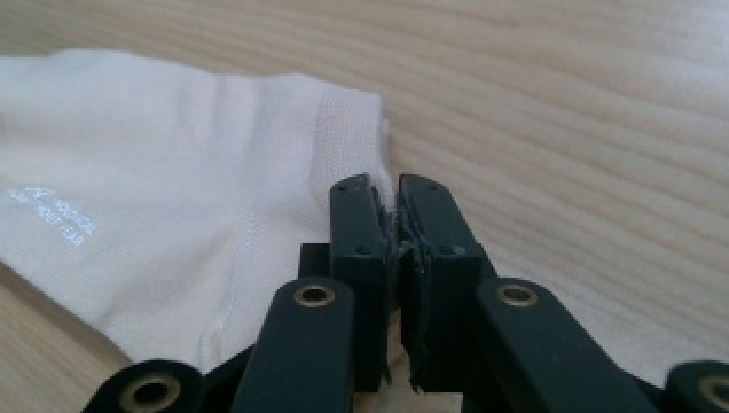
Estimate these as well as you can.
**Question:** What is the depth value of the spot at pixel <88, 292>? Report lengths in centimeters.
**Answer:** 11.8 centimeters

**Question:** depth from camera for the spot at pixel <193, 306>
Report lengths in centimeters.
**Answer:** 11.1 centimeters

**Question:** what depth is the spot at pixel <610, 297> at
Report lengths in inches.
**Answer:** 4.8 inches

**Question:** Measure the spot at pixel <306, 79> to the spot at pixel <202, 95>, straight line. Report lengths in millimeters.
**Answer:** 35 millimeters

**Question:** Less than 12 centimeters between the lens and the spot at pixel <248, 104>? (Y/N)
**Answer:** N

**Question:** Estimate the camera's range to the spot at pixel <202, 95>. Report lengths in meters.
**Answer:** 0.158 meters

